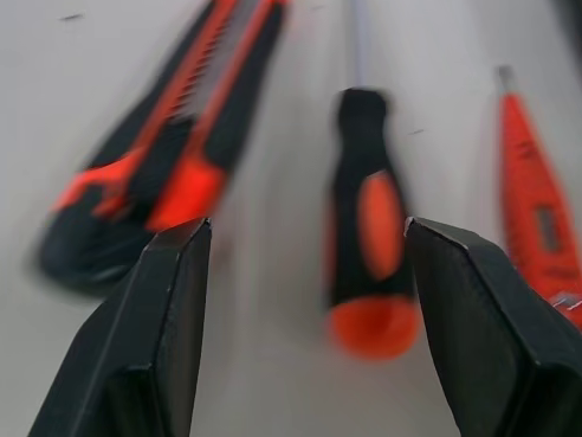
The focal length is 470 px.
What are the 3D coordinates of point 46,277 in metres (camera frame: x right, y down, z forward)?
(-0.055, 0.013, 0.103)

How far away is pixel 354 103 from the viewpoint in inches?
5.41

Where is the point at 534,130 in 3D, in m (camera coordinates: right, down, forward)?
(0.078, -0.028, 0.152)

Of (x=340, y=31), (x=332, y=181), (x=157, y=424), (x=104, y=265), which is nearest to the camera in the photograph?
(x=157, y=424)

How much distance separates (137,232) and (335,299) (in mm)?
47

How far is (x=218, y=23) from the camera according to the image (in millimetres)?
152

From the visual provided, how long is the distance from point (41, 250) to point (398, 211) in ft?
0.273

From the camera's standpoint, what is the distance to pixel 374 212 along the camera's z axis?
0.112 meters

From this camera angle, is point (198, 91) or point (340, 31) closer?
point (198, 91)

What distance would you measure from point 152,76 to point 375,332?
4.19 inches

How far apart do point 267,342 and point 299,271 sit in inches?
0.81

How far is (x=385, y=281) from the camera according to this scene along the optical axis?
10.0cm

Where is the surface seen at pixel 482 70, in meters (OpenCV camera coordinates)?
(0.066, -0.051, 0.163)

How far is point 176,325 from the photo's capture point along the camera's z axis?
0.069 m

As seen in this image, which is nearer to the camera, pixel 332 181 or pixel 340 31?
pixel 332 181

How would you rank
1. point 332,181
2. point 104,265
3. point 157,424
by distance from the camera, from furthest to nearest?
point 332,181
point 104,265
point 157,424

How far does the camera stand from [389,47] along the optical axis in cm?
16.6

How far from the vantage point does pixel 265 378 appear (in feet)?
0.341

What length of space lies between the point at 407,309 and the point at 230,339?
0.041m

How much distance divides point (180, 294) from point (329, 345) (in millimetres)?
50

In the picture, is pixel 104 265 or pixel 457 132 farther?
pixel 457 132

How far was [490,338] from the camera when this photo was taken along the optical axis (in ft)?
0.220

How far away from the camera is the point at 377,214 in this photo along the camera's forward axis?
11.1 cm
